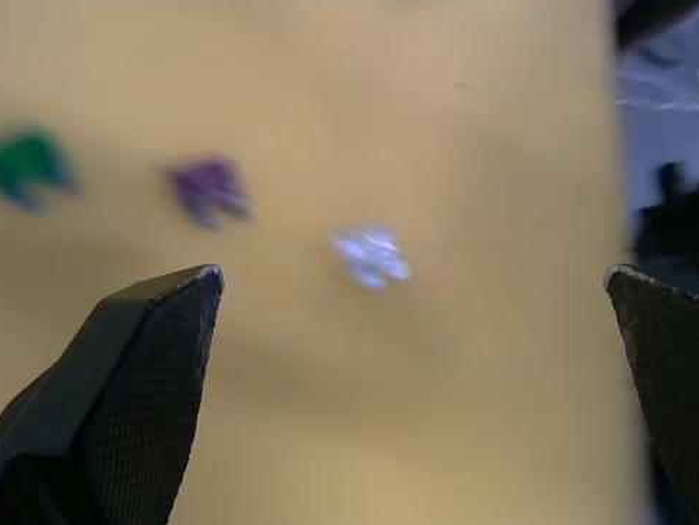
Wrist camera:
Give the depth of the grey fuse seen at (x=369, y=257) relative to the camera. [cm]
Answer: approx. 17.7 cm
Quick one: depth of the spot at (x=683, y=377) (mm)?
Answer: approx. 79 mm
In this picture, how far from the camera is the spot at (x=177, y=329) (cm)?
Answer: approx. 8.1 cm
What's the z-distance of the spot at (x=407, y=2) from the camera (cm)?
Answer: approx. 24.8 cm
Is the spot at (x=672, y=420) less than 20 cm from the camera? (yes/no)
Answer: yes
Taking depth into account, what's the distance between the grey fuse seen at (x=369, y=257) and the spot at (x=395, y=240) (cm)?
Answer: approx. 1.3 cm
